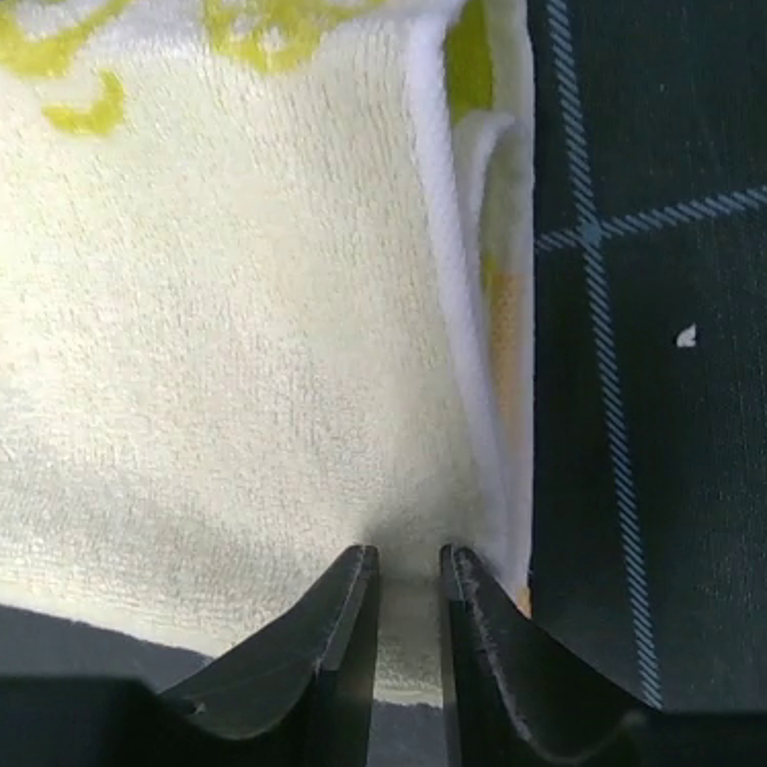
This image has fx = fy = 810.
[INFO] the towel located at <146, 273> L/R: left
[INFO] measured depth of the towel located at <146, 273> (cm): 14.9
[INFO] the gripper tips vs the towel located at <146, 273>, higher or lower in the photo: lower
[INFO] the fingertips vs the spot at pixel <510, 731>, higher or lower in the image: higher
